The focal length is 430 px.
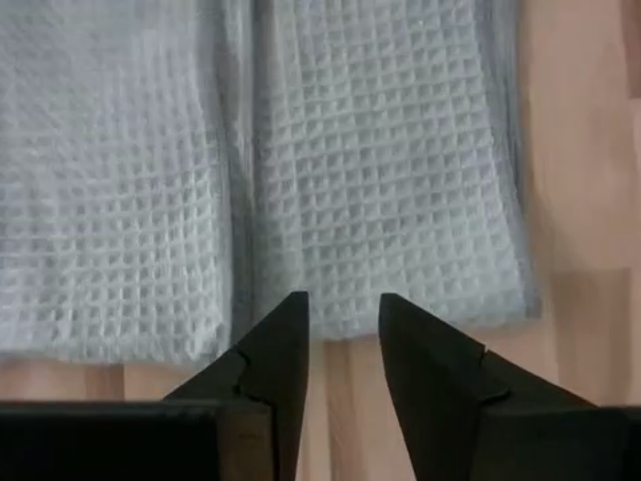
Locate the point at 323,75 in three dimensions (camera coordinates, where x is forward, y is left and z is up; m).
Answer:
(0.188, -0.001, 0.072)

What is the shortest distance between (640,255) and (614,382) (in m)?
0.05

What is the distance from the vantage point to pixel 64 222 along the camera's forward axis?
18.4 cm

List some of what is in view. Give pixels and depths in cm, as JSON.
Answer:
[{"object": "towel", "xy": [230, 174], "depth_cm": 18.1}]

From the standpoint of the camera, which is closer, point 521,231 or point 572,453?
point 572,453

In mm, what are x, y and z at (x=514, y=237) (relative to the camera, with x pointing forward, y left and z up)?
(175, -77, 1)

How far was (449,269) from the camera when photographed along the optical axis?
0.17m

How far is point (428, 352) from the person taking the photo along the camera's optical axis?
0.07 metres

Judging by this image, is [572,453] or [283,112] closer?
[572,453]

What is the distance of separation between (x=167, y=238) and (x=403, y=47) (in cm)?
13.0

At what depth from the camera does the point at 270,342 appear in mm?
76

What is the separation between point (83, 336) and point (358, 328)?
0.372ft

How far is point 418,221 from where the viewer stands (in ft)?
0.59

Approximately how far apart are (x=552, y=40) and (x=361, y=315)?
5.77 inches

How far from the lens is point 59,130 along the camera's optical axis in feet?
0.62

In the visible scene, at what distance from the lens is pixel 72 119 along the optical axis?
0.621 feet

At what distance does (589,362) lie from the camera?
0.17 metres

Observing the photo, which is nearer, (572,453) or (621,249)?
(572,453)
